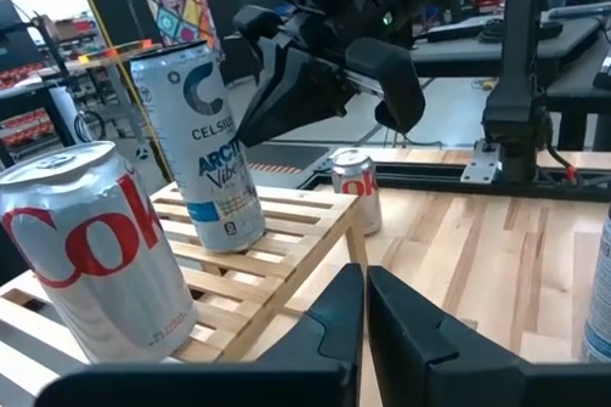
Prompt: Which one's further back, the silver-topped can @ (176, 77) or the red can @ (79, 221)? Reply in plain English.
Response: Comparing the red can @ (79, 221) and the silver-topped can @ (176, 77), the more distant object is the silver-topped can.

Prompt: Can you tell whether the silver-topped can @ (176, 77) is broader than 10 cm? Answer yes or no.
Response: no

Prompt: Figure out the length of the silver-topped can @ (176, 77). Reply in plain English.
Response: Based on the photo, the length of the silver-topped can @ (176, 77) is estimated at 15.6 cm.

